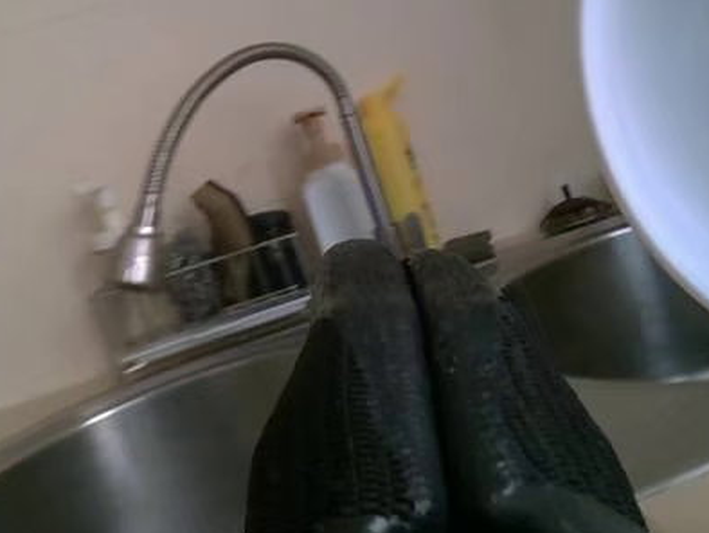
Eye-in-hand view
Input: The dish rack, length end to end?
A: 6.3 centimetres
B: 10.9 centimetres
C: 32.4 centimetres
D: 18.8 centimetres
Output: D
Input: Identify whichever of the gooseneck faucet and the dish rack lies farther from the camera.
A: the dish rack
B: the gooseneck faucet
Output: A
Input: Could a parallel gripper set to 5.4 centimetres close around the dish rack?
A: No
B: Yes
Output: A
